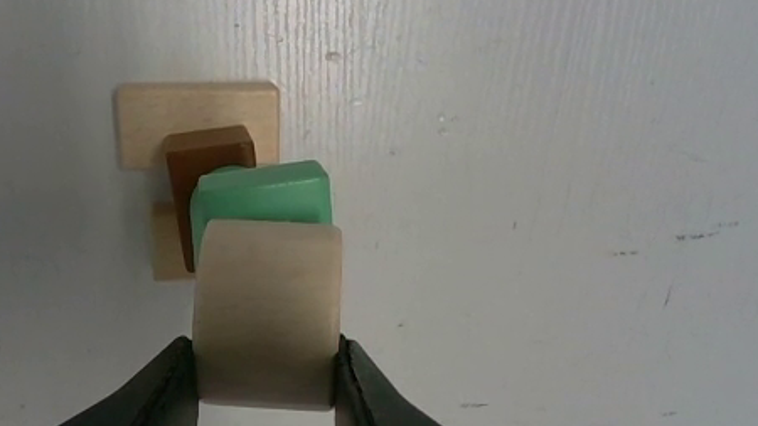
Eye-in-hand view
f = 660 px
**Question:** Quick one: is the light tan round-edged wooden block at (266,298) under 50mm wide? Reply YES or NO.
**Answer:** YES

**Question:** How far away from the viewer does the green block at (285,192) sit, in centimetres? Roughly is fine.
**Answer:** 15cm

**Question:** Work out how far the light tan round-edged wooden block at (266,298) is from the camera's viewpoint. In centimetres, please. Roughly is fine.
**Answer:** 14cm

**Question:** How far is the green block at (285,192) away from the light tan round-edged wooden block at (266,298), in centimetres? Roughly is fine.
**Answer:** 3cm

